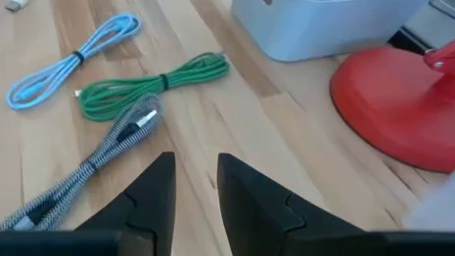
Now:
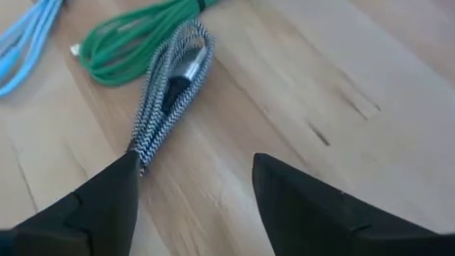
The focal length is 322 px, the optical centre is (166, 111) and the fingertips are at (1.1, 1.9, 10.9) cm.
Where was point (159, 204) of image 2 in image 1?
[97, 195]
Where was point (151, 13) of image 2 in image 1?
[132, 83]
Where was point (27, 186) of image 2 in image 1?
[21, 166]
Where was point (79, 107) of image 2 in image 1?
[68, 128]
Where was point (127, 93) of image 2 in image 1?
[100, 127]
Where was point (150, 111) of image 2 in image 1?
[109, 138]
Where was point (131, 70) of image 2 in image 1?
[108, 114]
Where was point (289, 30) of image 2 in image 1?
[217, 116]
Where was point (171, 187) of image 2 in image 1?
[108, 187]
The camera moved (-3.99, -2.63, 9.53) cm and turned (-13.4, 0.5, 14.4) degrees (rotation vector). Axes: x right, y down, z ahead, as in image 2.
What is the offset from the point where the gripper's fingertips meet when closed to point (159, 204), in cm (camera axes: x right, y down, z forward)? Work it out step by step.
Same point in image 1: (97, 195)
Lens distortion: small
Without the rotation = (97, 195) rotated by (13.4, -0.5, -14.4) degrees = (110, 133)
Disparity in y = 133 - 204 = -71 px
Pixels from centre = 133 - 111 = 22 px
Depth = (focal length * move down - pixels from centre * move ahead) / disparity = (322 * (-2.63) - 22 * 9.53) / (-71) = (-846.86 - 209.66) / (-71) = -1056.52 / (-71) = 14.9 cm
Right of the camera = (x - centre x) * depth / focal length = (159 - 166) * 14.9 / 322 = -0.3 cm
Down from the camera = (y - centre y) * depth / focal length = (204 - 111) * 14.9 / 322 = 4.3 cm
From the fingertips = (right, down, depth) - fingertips = (-0.3, 4.3, 14.9) - (1.1, 1.9, 10.9) = (-1.4, 2.4, 4.0) cm
Between the fingers? no
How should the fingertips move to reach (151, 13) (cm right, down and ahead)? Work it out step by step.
Same point in image 1: (132, 83)
Lens distortion: small
Without the rotation = (132, 83) rotated by (13.4, -0.5, -14.4) degrees = (112, 15)
Disparity in x = 112 - 151 = -39 px
Pixels from centre = 112 - 166 = -54 px
Depth = (focal length * move right - pixels from centre * move ahead) / disparity = (322 * (-3.99) - (-54) * 9.53) / (-39) = (-1284.78 - (-514.62)) / (-39) = -770.16 / (-39) = 19.7 cm
Right of the camera = (x - centre x) * depth / focal length = (151 - 166) * 19.7 / 322 = -0.9 cm
Down from the camera = (y - centre y) * depth / focal length = (13 - 111) * 19.7 / 322 = -6.0 cm
From the fingertips = (right, down, depth) - fingertips = (-0.9, -6.0, 19.7) - (1.1, 1.9, 10.9) = (-2.0, -7.9, 8.8) cm
Between the fingers? no
